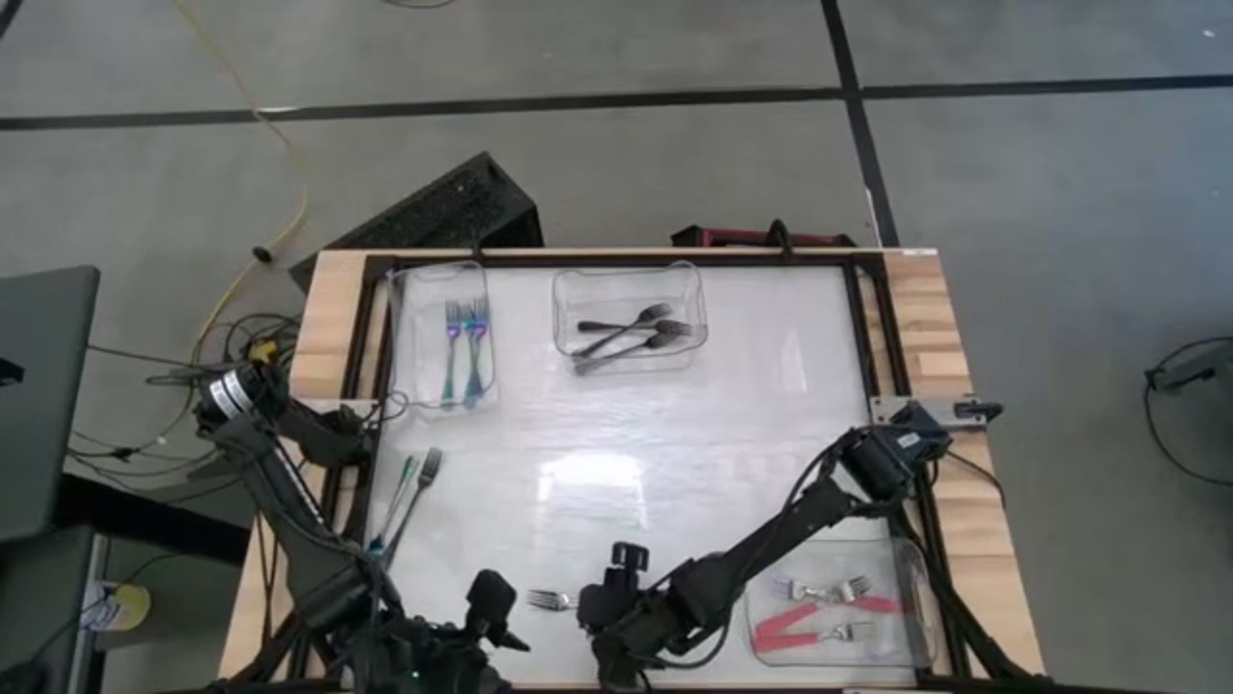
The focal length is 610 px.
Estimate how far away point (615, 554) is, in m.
0.843
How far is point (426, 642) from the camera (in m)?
0.617
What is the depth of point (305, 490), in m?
0.616
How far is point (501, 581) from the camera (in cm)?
67.3
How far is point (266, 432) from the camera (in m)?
0.607
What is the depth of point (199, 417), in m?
0.640
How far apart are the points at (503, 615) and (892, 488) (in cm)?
45.6
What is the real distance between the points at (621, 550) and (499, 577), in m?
0.219
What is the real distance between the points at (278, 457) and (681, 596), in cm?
44.9
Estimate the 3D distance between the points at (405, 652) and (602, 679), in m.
0.296
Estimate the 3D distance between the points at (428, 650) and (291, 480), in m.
0.217
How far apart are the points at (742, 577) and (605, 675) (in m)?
0.240
